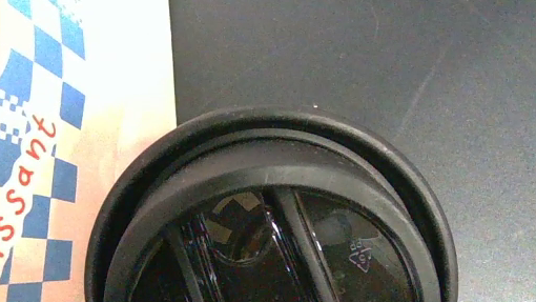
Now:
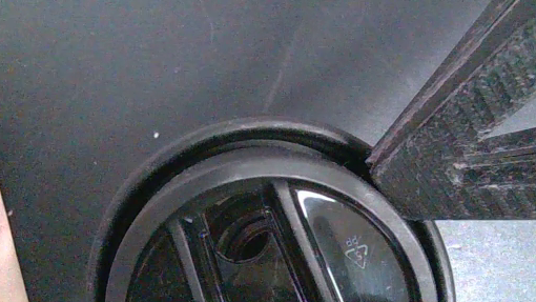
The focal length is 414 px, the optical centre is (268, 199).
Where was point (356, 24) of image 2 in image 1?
[511, 33]
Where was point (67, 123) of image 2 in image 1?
[243, 87]
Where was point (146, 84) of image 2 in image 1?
[314, 63]
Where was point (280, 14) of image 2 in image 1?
[440, 18]
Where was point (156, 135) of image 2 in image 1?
[316, 106]
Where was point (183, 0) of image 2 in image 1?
out of view
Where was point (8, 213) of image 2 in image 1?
hidden
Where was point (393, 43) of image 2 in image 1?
out of view
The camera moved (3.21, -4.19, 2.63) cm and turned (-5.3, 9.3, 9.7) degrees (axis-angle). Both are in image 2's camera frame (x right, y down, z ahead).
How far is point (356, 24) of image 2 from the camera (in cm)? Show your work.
Match in image 1: (511, 33)
Lens distortion: small
Corrected for the turn = (511, 33) rotated by (5.3, -9.3, -9.7) degrees = (404, -32)
Disparity in y = -32 - 24 = -56 px
Pixels from centre = -32 - 199 = -231 px
Depth = (focal length × move down - pixels from centre × move ahead) / disparity = (414 × (-4.19) - (-231) × 2.63) / (-56) = (-1734.66 - (-607.53)) / (-56) = -1127.13 / (-56) = 20.1 cm
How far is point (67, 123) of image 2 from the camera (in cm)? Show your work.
Match in image 1: (243, 87)
Lens distortion: small
Corrected for the turn = (243, 87) rotated by (5.3, -9.3, -9.7) degrees = (150, 53)
Disparity in x = 150 - 67 = 83 px
Pixels from centre = 150 - 268 = -118 px
Depth = (focal length × move right - pixels from centre × move ahead) / disparity = (414 × 3.21 - (-118) × 2.63) / 83 = (1328.94 - (-310.34)) / 83 = 1639.28 / 83 = 19.8 cm
